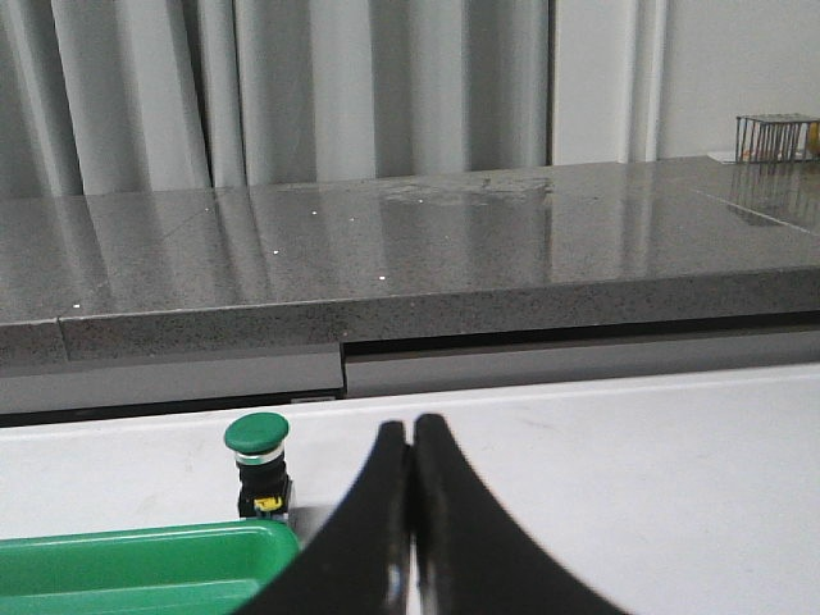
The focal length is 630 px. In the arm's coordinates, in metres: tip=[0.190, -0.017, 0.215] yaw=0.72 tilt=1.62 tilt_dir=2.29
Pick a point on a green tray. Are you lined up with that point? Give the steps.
Green tray: pixel (188, 569)
Going straight down, the gripper lands: below the picture
Gap right in the picture ≈ -0.145 m
Gap up in the picture ≈ 0.202 m
Picture right, in the arm's axes = (cos(yaw), sin(yaw)) = (cos(0.72), sin(0.72)) = (0.752, 0.659)
Picture up, in the arm's axes = (-sin(yaw), cos(yaw)) = (-0.659, 0.752)
Move = gap right × picture right + gap up × picture up = -0.145 × (0.752, 0.659) + 0.202 × (-0.659, 0.752) = (-0.242, 0.056) m
Target = tip + move = (0.190, -0.017) + (-0.242, 0.056) = (-0.052, 0.039) m
Length of the move = √((-0.242)² + 0.056²) = 0.248 m
Lined up (within 0.02 m)? 0.248 ≥ 0.02, so no
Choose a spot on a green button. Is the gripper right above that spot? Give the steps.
Green button: pixel (260, 432)
Going straight down, the gripper lands: below the picture
Gap right in the picture ≈ -0.101 m
Gap up in the picture ≈ 0.234 m
Picture right, in the arm's axes = (cos(yaw), sin(yaw)) = (cos(0.72), sin(0.72)) = (0.752, 0.659)
Picture up, in the arm's axes = (-sin(yaw), cos(yaw)) = (-0.659, 0.752)
Move = gap right × picture right + gap up × picture up = -0.101 × (0.752, 0.659) + 0.234 × (-0.659, 0.752) = (-0.230, 0.109) m
Target = tip + move = (0.190, -0.017) + (-0.230, 0.109) = (-0.040, 0.092) m
Length of the move = √((-0.230)² + 0.109²) = 0.255 m
Lined up (within 0.02 m)? 0.255 ≥ 0.02, so no
